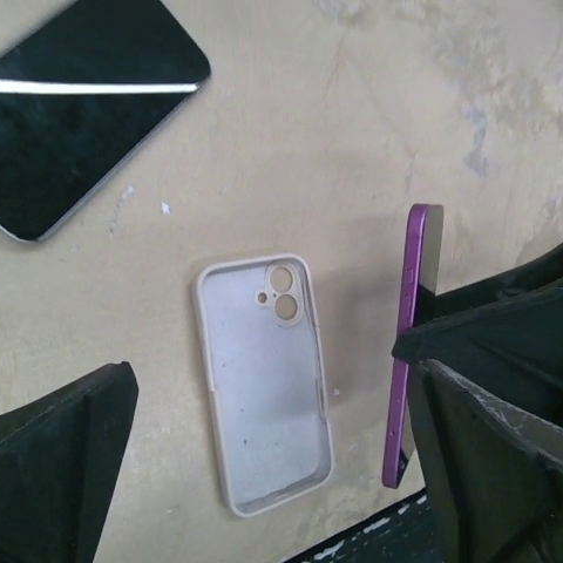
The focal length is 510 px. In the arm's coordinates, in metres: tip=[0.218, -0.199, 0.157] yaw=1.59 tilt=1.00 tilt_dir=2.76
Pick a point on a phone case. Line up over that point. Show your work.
Phone case: pixel (265, 387)
Where the gripper would land: (143, 343)
Error right in the picture ~ 0.076 m
Error up in the picture ~ -0.029 m
Picture right, in the arm's axes = (cos(yaw), sin(yaw)) = (cos(1.59), sin(1.59)) = (-0.019, 1.000)
Picture up, in the arm's axes = (-sin(yaw), cos(yaw)) = (-1.000, -0.019)
Move = error right * picture right + error up * picture up = 0.076 * (-0.019, 1.000) + (-0.029) * (-1.000, -0.019) = (0.028, 0.077) m
Target = tip + move = (0.218, -0.199) + (0.028, 0.077) = (0.246, -0.122) m
Length of the move = sqrt(0.028**2 + 0.077**2) = 0.082 m
Lined up before moving (within 0.02 m)? 0.082 >= 0.02, so no
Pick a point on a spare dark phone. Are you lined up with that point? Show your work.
Spare dark phone: pixel (60, 110)
Where the gripper would land: (143, 343)
Error right in the picture ~ -0.047 m
Error up in the picture ~ 0.114 m
Picture right, in the arm's axes = (cos(yaw), sin(yaw)) = (cos(1.59), sin(1.59)) = (-0.019, 1.000)
Picture up, in the arm's axes = (-sin(yaw), cos(yaw)) = (-1.000, -0.019)
Move = error right * picture right + error up * picture up = -0.047 * (-0.019, 1.000) + 0.114 * (-1.000, -0.019) = (-0.113, -0.049) m
Target = tip + move = (0.218, -0.199) + (-0.113, -0.049) = (0.105, -0.248) m
Length of the move = sqrt((-0.113)**2 + (-0.049)**2) = 0.123 m
Lined up (within 0.02 m)? 0.123 >= 0.02, so no
